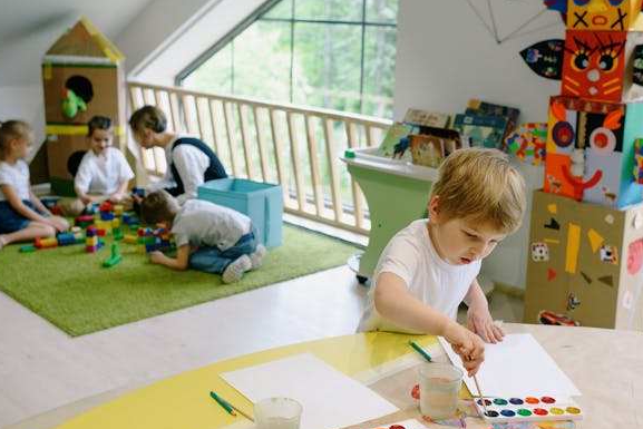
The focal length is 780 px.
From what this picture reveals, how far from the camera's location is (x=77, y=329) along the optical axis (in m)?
3.09

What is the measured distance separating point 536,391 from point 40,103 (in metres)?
5.65

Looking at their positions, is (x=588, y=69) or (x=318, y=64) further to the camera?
(x=318, y=64)

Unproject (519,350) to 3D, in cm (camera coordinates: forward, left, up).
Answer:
(150, -38, -26)

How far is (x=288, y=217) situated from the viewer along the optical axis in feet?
16.1

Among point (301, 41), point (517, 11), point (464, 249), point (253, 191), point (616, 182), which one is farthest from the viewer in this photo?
point (301, 41)

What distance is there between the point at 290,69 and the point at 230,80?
0.56 metres

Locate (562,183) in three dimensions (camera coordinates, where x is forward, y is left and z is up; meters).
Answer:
(2.91, -0.90, 0.12)

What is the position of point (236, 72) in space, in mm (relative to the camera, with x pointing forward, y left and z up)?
(5812, 633, 1059)

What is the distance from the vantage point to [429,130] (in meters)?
3.48

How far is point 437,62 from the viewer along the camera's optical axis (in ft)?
12.1

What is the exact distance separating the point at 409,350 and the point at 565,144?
165cm

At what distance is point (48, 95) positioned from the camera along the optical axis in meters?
5.18

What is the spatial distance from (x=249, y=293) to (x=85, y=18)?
278cm

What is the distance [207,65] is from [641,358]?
16.5 feet

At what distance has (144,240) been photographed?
13.5 ft

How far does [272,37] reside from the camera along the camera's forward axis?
554cm

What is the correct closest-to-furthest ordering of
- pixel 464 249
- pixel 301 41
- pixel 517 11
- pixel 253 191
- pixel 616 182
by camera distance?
pixel 464 249, pixel 616 182, pixel 517 11, pixel 253 191, pixel 301 41

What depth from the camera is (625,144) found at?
2.72m

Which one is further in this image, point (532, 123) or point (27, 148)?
point (27, 148)

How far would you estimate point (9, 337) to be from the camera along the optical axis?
120 inches

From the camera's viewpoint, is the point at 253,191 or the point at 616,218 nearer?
the point at 616,218

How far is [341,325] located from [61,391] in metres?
1.12
